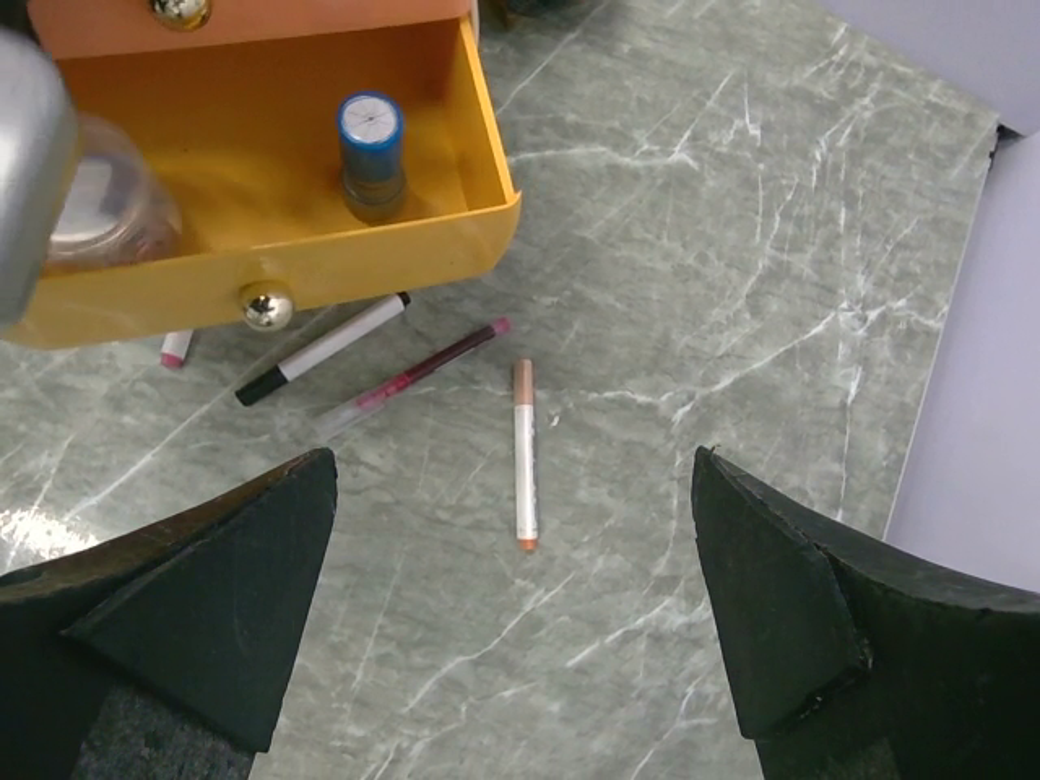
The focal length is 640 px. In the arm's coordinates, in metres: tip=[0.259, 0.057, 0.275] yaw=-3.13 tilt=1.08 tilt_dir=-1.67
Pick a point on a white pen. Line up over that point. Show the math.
White pen: pixel (525, 369)
Where the gripper would land: (449, 494)
Gap right in the image: about 0.048 m
Gap up in the image: about 0.081 m
Image right, in the arm's axes = (cos(yaw), sin(yaw)) = (cos(-3.13), sin(-3.13)) = (-1.000, -0.012)
Image up, in the arm's axes = (-sin(yaw), cos(yaw)) = (0.012, -1.000)
Move = gap right * image right + gap up * image up = 0.048 * (-1.000, -0.012) + 0.081 * (0.012, -1.000) = (-0.047, -0.082) m
Target = tip + move = (0.259, 0.057) + (-0.047, -0.082) = (0.212, -0.025) m
Length of the move = sqrt((-0.047)^2 + (-0.082)^2) = 0.095 m
Already lined up (within 0.02 m)? 0.095 >= 0.02, so no
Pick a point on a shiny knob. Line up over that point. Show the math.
Shiny knob: pixel (268, 307)
Where the gripper would land: (449, 494)
Gap right in the image: about -0.085 m
Gap up in the image: about 0.072 m
Image right, in the arm's axes = (cos(yaw), sin(yaw)) = (cos(-3.13), sin(-3.13)) = (-1.000, -0.012)
Image up, in the arm's axes = (-sin(yaw), cos(yaw)) = (0.012, -1.000)
Move = gap right * image right + gap up * image up = -0.085 * (-1.000, -0.012) + 0.072 * (0.012, -1.000) = (0.086, -0.071) m
Target = tip + move = (0.259, 0.057) + (0.086, -0.071) = (0.345, -0.014) m
Length of the move = sqrt(0.086^2 + (-0.071)^2) = 0.112 m
Already lined up (within 0.02 m)? 0.112 >= 0.02, so no
